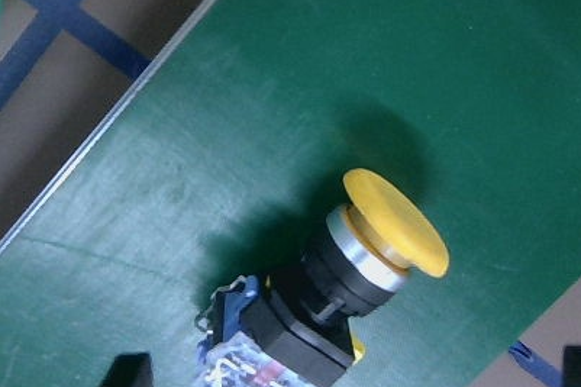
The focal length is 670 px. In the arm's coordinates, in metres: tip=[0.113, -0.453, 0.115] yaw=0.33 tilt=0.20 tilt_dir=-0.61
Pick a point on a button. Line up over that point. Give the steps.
Button: at (322, 294)
Where the gripper would land: (330, 293)
Gap right in the picture ≈ -0.003 m
Gap up in the picture ≈ -0.001 m
Picture right, in the arm's axes = (cos(yaw), sin(yaw)) = (cos(0.33), sin(0.33)) = (0.946, 0.324)
Picture up, in the arm's axes = (-sin(yaw), cos(yaw)) = (-0.324, 0.946)
Move = gap right * picture right + gap up * picture up = -0.003 * (0.946, 0.324) + (-0.001) * (-0.324, 0.946) = (-0.003, -0.002) m
New position = tip + move = (0.113, -0.453) + (-0.003, -0.002) = (0.110, -0.455) m
Length of the move = sqrt((-0.003)^2 + (-0.002)^2) = 0.004 m
Lined up to begin with (within 0.02 m)? 0.004 < 0.02, so yes
